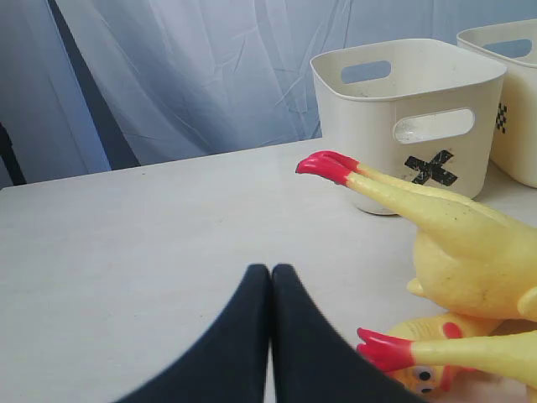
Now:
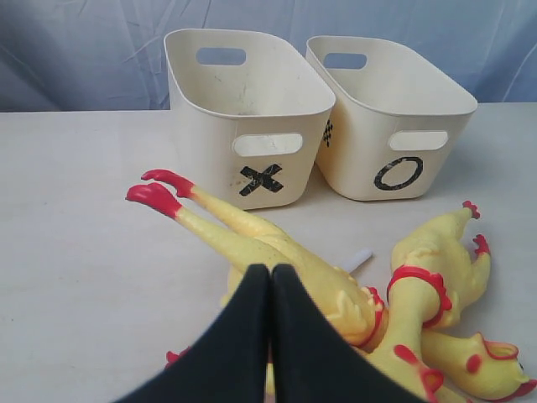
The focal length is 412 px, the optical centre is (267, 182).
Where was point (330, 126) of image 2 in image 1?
[502, 109]
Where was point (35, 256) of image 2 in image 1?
[216, 263]
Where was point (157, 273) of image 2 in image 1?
[329, 273]
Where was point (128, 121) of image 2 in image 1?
[283, 151]
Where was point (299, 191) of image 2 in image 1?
[478, 184]
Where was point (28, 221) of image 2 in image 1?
[207, 236]
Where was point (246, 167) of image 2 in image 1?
[410, 157]
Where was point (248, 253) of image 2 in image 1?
[436, 208]
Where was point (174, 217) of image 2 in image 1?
[344, 181]
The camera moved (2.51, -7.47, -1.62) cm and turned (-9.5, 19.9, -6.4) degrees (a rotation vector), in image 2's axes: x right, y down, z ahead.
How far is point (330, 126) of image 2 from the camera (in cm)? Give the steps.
Same point in image 1: (502, 109)
Lens distortion: small
With the camera's turn undone = (502, 109) rotated by (9.5, -19.9, 6.4) degrees = (353, 66)
Shift in y = 66 − 126 = -60 px
Pixels from centre = 66 − 182 = -116 px
Depth = (focal length × move down − pixels from centre × move ahead) / shift = (412 × (-7.47) − (-116) × (-1.62)) / (-60) = (-3077.64 − 187.92) / (-60) = -3265.56 / (-60) = 54.4 cm
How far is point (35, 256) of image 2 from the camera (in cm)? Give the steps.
Same point in image 1: (216, 263)
Lens distortion: small
With the camera's turn undone = (216, 263) rotated by (9.5, -19.9, 6.4) degrees = (54, 183)
Shift in y = 183 − 256 = -73 px
Pixels from centre = 183 − 182 = 1 px
Depth = (focal length × move down − pixels from centre × move ahead) / shift = (412 × (-7.47) − 1 × (-1.62)) / (-73) = (-3077.64 − (-1.62)) / (-73) = -3076.02 / (-73) = 42.1 cm
